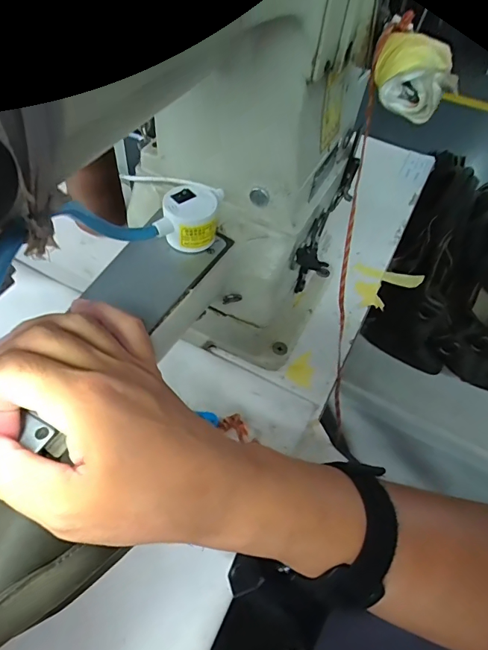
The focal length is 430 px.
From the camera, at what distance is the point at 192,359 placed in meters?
0.393

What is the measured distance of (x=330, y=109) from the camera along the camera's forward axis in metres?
0.302

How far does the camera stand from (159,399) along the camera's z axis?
0.201 metres

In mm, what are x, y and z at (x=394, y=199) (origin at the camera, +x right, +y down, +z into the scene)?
(212, -177, 603)

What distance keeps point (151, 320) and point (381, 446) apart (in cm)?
58.6

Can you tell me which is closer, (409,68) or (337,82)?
(409,68)

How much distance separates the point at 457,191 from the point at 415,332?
195mm

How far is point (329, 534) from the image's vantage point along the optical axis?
8.16 inches

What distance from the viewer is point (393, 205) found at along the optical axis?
59.6cm

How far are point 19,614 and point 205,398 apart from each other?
216 mm

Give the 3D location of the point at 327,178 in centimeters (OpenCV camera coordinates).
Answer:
(7.0, -12.3, 35.8)

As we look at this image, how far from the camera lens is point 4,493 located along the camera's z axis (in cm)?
18.3

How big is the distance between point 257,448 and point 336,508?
50 mm

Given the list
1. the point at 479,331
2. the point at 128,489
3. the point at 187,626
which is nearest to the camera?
the point at 128,489

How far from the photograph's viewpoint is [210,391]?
377mm

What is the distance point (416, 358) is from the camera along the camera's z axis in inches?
25.68

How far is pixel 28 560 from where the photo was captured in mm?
185

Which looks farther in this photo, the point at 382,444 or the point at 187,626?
the point at 382,444

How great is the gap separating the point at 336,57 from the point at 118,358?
21.2cm

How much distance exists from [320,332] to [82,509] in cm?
31.7

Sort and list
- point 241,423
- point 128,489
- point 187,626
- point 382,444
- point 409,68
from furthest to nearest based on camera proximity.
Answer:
point 382,444
point 241,423
point 187,626
point 409,68
point 128,489

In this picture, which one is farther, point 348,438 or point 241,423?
point 348,438

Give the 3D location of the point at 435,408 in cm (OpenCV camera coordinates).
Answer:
(28.0, 12.2, 62.6)
